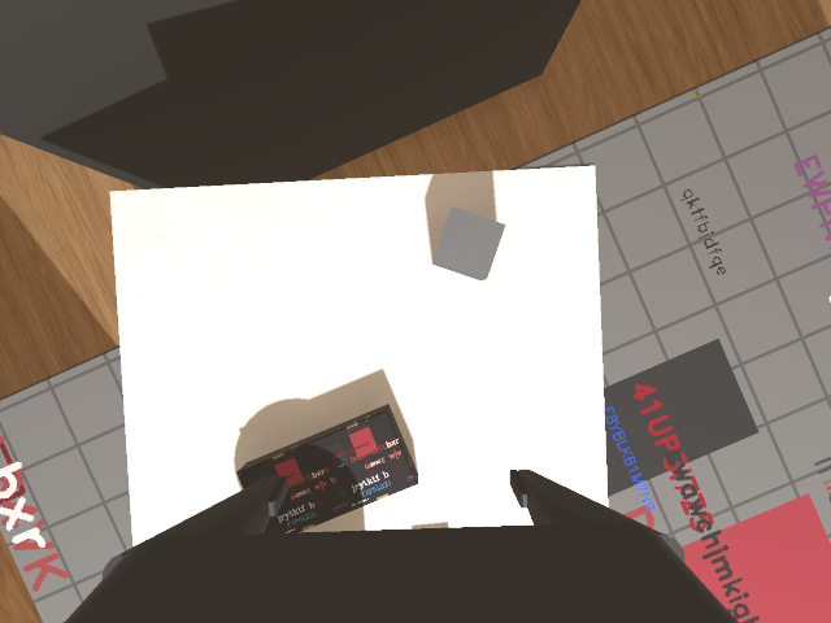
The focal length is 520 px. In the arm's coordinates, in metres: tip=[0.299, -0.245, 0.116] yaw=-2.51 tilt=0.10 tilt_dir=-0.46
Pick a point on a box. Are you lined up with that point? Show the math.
Box: pixel (335, 470)
Where the gripper would land: (414, 374)
Error right in the image ~ -0.050 m
Error up in the image ~ -0.056 m
Image right, in the arm's axes = (cos(yaw), sin(yaw)) = (cos(-2.51), sin(-2.51)) = (-0.807, -0.590)
Image up, in the arm's axes = (-sin(yaw), cos(yaw)) = (0.590, -0.807)
Move = error right * image right + error up * image up = -0.050 * (-0.807, -0.590) + (-0.056) * (0.590, -0.807) = (0.007, 0.075) m
Goal = tip + move = (0.299, -0.245) + (0.007, 0.075) = (0.306, -0.170) m
Distance to move = sqrt(0.007**2 + 0.075**2) = 0.075 m
Lined up (within 0.02 m)? 0.075 >= 0.02, so no
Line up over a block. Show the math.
Block: pixel (468, 244)
Where the gripper would land: (414, 374)
Error right in the image ~ 0.035 m
Error up in the image ~ 0.082 m
Image right, in the arm's axes = (cos(yaw), sin(yaw)) = (cos(-2.51), sin(-2.51)) = (-0.807, -0.590)
Image up, in the arm's axes = (-sin(yaw), cos(yaw)) = (0.590, -0.807)
Move = error right * image right + error up * image up = 0.035 * (-0.807, -0.590) + 0.082 * (0.590, -0.807) = (0.020, -0.087) m
Goal = tip + move = (0.299, -0.245) + (0.020, -0.087) = (0.319, -0.332) m
Distance to move = sqrt(0.020**2 + (-0.087)**2) = 0.089 m
Lined up before moving (within 0.02 m)? 0.089 >= 0.02, so no
